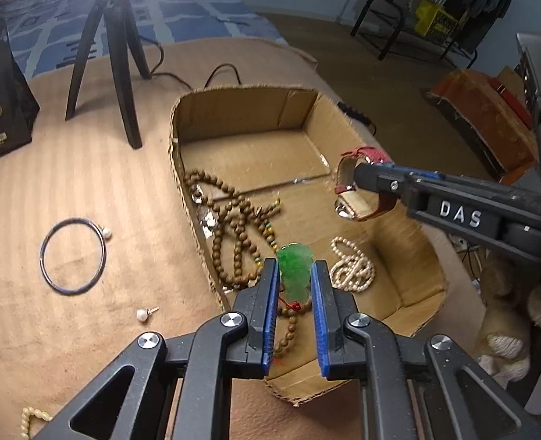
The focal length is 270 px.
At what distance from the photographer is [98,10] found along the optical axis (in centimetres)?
16.0

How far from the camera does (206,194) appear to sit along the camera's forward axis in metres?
0.241

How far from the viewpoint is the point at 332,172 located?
293 millimetres

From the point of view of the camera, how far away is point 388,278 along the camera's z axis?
245 millimetres

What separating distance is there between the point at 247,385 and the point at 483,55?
3.128 m

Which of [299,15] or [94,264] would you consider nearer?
[94,264]

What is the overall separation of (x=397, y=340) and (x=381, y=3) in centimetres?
219.7

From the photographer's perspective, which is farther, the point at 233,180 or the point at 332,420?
the point at 233,180

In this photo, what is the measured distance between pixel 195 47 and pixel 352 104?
80.9cm

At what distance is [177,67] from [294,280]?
0.366 metres

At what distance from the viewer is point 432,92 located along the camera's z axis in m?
1.227

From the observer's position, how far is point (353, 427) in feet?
0.575

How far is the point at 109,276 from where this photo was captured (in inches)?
7.56

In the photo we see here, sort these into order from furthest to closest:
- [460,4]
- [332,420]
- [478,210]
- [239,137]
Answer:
[460,4] > [239,137] > [332,420] > [478,210]

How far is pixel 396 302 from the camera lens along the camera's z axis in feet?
0.771

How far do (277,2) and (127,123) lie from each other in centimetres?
166.5

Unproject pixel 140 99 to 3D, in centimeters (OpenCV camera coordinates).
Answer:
(-17.1, -15.0, 29.4)

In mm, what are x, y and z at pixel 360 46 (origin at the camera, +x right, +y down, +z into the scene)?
(559, -1104, 1402)

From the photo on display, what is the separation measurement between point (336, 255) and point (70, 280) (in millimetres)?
242

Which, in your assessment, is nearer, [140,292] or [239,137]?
[140,292]

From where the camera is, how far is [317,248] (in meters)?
0.247

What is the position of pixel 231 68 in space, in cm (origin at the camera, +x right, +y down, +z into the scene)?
(-6.4, -22.8, 36.2)

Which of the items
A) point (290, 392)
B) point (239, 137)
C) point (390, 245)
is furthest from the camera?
point (239, 137)
